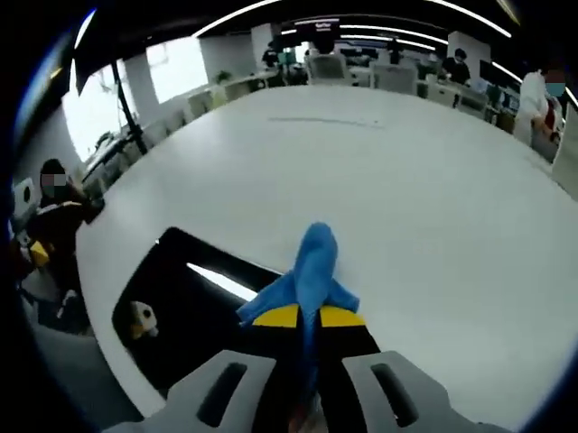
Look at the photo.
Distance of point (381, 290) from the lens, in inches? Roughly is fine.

Looks like 5 in.

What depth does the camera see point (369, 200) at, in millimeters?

About 202 mm.

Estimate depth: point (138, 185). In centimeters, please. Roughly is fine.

I'd estimate 33 cm.

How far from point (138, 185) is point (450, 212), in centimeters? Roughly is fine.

Around 59 cm, point to point.

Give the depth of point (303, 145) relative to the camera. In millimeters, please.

Estimated at 308 mm.

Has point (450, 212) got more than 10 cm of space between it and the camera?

Yes

